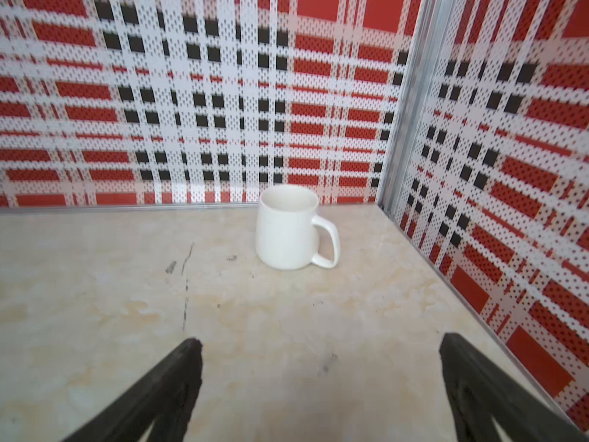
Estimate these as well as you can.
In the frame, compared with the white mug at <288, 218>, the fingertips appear lower.
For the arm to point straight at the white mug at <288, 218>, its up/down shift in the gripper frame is 5.2 cm down.
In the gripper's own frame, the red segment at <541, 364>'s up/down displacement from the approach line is 19.6 cm down.
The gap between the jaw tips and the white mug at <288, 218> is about 21.9 cm.
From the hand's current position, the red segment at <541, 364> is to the right.
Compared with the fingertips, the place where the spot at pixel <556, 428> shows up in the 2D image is lower.
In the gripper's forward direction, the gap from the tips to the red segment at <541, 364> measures 12.6 cm.
